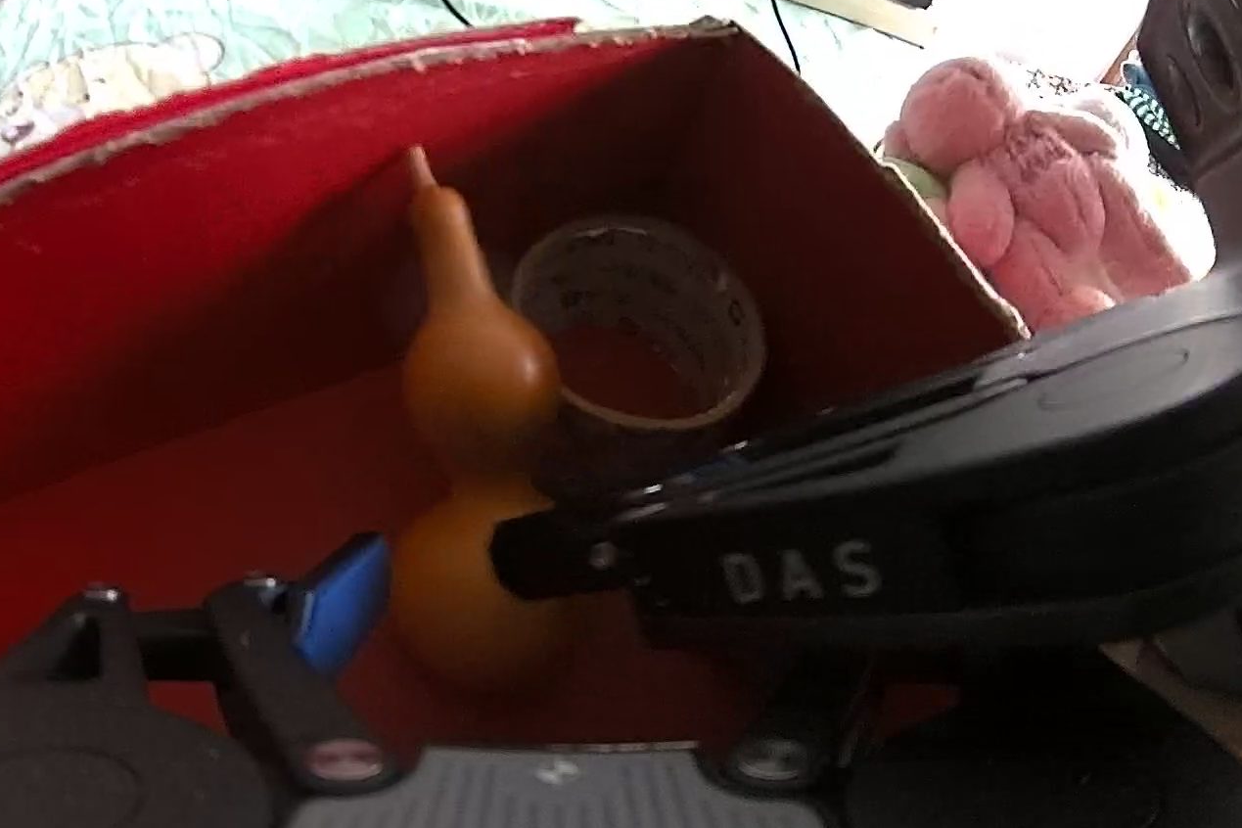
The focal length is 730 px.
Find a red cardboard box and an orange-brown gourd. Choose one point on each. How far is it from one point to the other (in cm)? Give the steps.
Red cardboard box: at (118, 352), depth ≈ 18.0 cm
Orange-brown gourd: at (483, 384), depth ≈ 16.7 cm
Offset across the image ≈ 10.8 cm
Depth offset = 18.0 − 16.7 = 1.3 cm
Straight-line distance = √(offset across the image² + depth offset²) = √(10.8² + 1.3²) = 10.9 cm
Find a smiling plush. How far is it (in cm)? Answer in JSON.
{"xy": [53, 96], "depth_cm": 31.0}
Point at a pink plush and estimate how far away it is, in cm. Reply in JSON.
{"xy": [1042, 207], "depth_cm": 23.3}
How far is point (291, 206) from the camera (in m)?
0.174
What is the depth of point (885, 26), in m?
0.496
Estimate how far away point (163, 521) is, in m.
0.211
